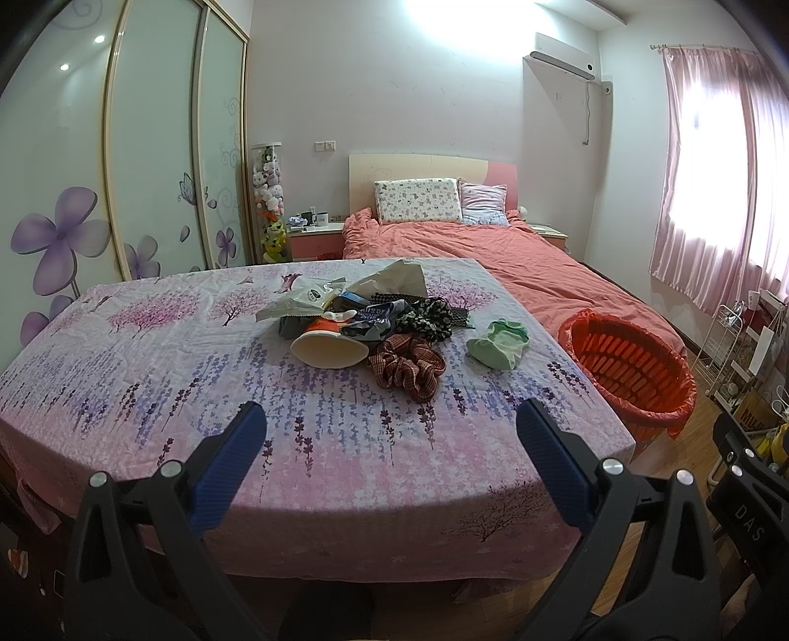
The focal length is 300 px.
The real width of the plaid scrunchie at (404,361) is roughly 8 cm.
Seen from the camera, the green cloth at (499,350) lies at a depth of 34 cm.
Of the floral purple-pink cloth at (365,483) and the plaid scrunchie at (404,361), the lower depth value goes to the floral purple-pink cloth.
